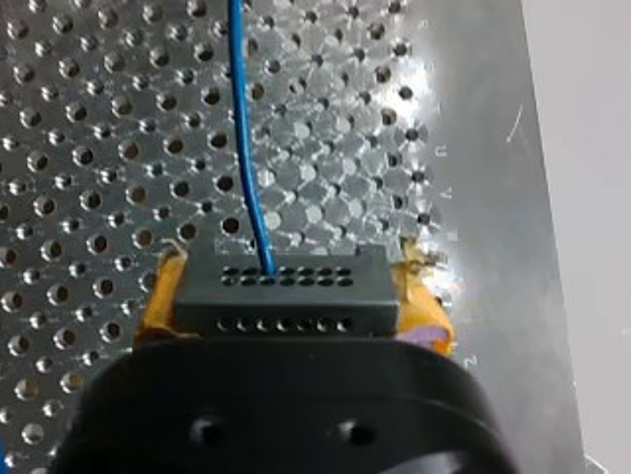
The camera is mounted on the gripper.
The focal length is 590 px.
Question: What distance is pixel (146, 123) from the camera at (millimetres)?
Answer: About 268 millimetres from the camera.

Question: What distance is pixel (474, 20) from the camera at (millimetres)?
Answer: About 288 millimetres from the camera.

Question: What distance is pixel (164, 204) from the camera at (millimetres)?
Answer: About 266 millimetres from the camera.

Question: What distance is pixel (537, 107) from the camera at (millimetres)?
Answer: About 298 millimetres from the camera.

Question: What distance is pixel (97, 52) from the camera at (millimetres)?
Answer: About 263 millimetres from the camera.

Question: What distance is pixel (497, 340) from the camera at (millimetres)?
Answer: About 286 millimetres from the camera.

